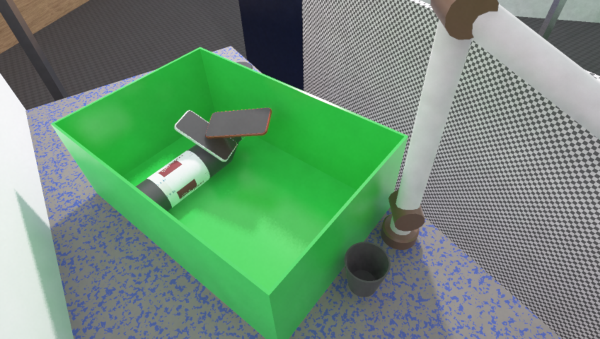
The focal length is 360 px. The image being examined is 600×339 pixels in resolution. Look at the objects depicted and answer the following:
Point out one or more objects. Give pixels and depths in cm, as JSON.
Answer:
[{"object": "cup", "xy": [366, 268], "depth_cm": 72.5}, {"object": "bottle", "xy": [182, 176], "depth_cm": 82.2}, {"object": "phone", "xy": [197, 135], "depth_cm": 85.4}]

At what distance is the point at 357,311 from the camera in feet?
2.224

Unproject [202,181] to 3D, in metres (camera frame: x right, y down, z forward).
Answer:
(-0.234, 0.030, 0.868)

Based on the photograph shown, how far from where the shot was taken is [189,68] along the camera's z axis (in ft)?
3.123

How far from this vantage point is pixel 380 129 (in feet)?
2.350

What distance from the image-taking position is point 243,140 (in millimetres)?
1019

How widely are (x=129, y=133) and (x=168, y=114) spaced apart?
0.115 meters

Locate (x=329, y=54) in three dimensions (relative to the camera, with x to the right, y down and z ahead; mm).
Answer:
(121, -476, 1481)

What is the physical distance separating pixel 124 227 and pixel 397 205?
0.609 meters

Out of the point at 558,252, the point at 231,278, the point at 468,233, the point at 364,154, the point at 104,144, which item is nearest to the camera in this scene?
the point at 231,278

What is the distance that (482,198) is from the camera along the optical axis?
1111mm

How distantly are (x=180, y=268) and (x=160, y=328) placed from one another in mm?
121

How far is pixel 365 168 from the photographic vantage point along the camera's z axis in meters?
0.813

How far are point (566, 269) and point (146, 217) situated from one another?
1.063 meters

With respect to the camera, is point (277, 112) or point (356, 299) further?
point (277, 112)

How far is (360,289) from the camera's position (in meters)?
0.662

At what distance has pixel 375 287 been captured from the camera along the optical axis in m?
0.654

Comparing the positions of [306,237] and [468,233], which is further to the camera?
[468,233]
